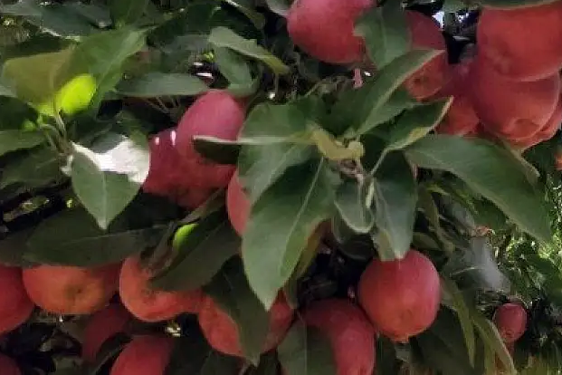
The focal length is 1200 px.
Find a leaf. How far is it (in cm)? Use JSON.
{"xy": [286, 225], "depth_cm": 72.0}
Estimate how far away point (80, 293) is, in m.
0.916
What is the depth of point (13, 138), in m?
0.811
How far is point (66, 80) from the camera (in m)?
0.822
